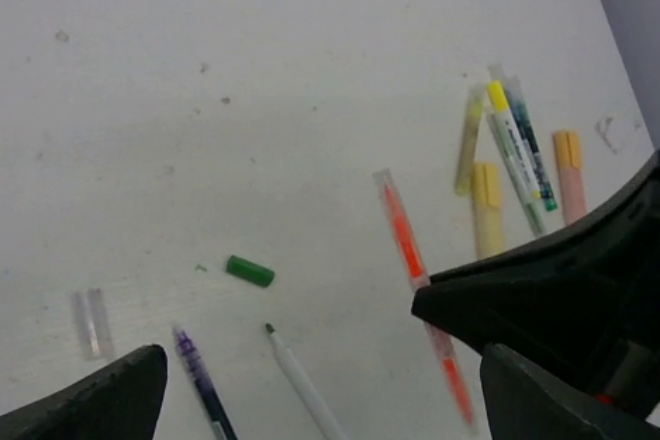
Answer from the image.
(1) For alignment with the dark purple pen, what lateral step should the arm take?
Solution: left by 7.2 cm
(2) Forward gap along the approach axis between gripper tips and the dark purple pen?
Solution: around 6.1 cm
